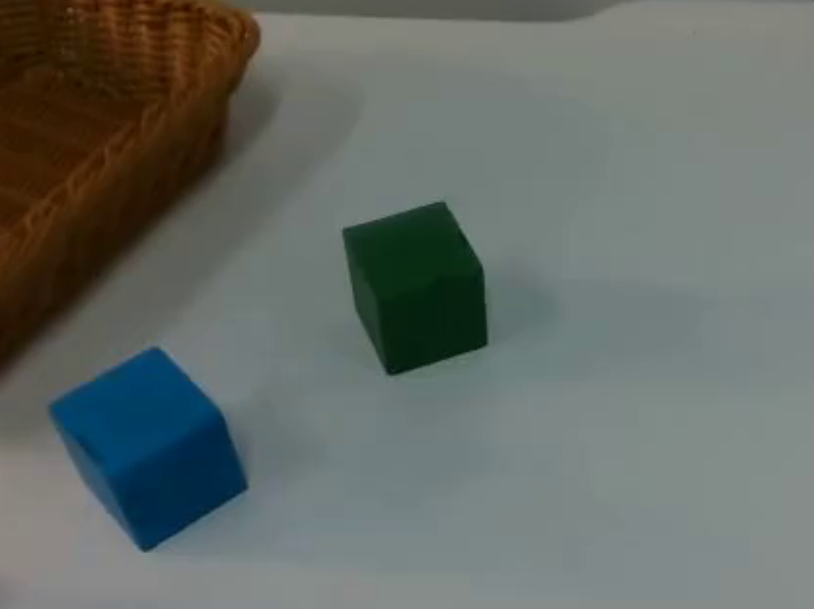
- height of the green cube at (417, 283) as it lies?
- 1.9 inches
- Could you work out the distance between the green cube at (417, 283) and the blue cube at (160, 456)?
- 5.0 inches
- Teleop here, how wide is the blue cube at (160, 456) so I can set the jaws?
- 2.4 inches
